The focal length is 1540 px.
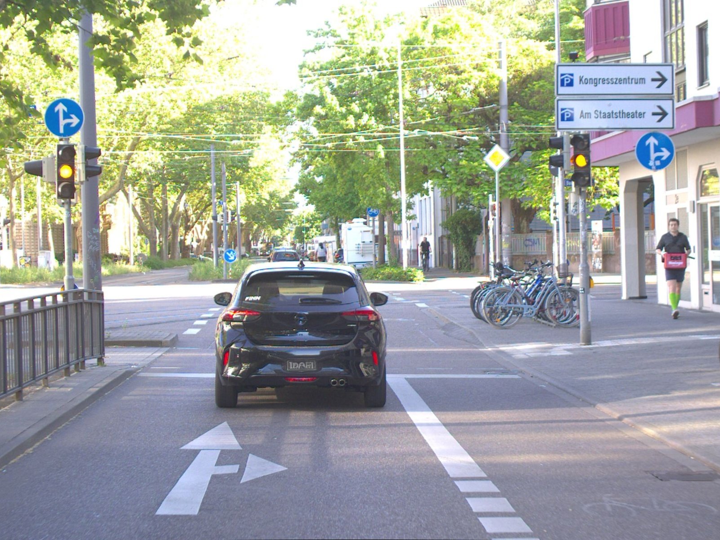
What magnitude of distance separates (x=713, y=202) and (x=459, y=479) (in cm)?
2181

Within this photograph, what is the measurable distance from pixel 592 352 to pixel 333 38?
155 ft

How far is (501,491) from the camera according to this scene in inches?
397

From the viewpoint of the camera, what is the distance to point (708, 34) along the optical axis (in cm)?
3104

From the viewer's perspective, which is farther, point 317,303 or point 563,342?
point 563,342

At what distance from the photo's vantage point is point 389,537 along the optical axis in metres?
8.51

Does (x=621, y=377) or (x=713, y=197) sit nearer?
(x=621, y=377)

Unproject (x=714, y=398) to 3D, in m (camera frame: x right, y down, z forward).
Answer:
(3.61, 1.30, 15.73)

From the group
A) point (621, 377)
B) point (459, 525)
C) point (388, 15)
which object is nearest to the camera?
point (459, 525)

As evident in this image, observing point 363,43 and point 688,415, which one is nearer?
point 688,415

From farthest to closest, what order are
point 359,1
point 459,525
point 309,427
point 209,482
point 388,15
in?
point 359,1, point 388,15, point 309,427, point 209,482, point 459,525

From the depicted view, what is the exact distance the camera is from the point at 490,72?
66.8 metres

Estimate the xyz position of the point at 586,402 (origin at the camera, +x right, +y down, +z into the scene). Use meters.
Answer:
(2.40, 1.39, 16.37)

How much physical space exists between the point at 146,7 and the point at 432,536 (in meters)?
10.1

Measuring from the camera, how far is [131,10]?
681 inches

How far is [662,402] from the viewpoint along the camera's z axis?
1557 centimetres

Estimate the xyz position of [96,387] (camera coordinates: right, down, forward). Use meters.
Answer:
(-2.86, 1.26, 16.69)

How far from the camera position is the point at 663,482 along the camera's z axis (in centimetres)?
1053

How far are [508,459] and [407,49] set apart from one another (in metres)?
61.9

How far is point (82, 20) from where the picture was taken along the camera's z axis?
54.3 feet

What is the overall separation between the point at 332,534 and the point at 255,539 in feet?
1.52

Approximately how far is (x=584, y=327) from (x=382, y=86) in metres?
40.5

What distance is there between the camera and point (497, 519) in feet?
29.9
